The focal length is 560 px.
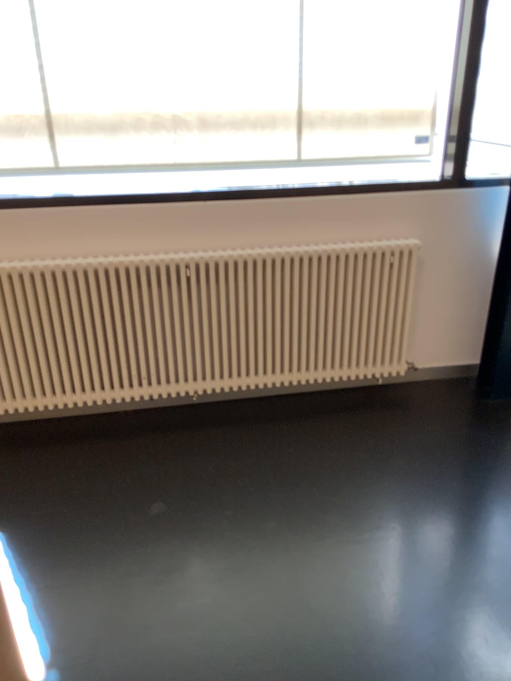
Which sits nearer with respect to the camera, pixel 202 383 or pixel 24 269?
pixel 24 269

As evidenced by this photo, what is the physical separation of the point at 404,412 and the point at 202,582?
147cm

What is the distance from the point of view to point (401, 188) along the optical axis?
2.74 m

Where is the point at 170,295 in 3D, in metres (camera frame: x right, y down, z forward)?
(-0.41, -0.19, 2.73)

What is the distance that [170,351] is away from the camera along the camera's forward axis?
283cm

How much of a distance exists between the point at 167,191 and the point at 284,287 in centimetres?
73

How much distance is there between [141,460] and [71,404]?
50 centimetres

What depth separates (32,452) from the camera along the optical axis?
2654 mm

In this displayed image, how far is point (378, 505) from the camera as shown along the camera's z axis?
226 centimetres

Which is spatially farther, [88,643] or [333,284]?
[333,284]

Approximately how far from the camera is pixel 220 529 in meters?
2.15

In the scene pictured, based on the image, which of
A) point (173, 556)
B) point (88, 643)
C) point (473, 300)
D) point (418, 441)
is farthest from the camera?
point (473, 300)

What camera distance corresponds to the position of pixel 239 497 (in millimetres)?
2328

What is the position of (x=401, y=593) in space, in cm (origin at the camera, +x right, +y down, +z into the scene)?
(49, 87, 186)

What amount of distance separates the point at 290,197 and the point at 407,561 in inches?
65.7

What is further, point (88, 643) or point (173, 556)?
point (173, 556)

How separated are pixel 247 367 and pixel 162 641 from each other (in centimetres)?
145

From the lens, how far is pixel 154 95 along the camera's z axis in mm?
2541

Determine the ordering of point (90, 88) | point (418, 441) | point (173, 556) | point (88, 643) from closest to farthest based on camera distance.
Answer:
1. point (88, 643)
2. point (173, 556)
3. point (90, 88)
4. point (418, 441)

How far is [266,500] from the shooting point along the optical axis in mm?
2309

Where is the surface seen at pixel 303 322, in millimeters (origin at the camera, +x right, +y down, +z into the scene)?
(252, -57, 2861)

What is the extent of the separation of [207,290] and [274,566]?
1340 millimetres

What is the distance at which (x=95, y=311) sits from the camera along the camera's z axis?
2.65m
